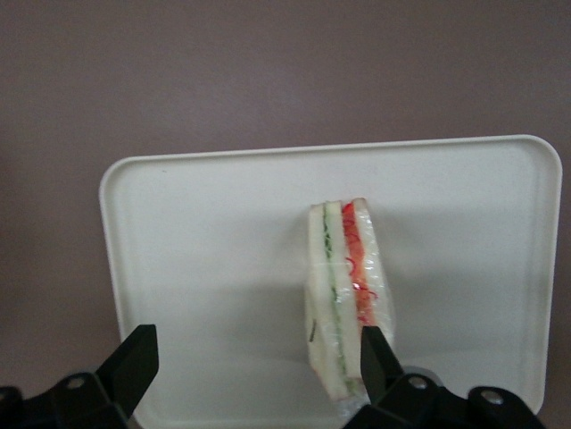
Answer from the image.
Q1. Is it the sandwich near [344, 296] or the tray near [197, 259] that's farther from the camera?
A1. the tray

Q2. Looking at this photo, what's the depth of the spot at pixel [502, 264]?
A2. 11.8 in

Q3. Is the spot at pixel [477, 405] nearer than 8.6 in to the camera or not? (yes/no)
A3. yes

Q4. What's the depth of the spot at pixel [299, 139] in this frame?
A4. 11.4 in

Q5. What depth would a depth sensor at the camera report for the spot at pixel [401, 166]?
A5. 11.4 in

